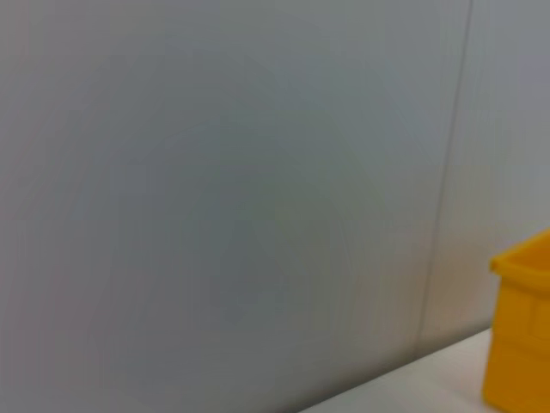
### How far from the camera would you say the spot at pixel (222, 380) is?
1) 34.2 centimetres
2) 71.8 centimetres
1

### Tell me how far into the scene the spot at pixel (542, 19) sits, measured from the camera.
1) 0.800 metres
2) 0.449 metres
2

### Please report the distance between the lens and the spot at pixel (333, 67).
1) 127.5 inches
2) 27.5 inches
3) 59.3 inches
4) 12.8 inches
4

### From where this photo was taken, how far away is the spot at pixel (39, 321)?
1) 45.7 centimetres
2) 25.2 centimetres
2

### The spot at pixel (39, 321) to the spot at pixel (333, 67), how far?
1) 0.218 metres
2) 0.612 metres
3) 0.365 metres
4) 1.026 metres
1

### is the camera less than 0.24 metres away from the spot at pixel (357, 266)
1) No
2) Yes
1

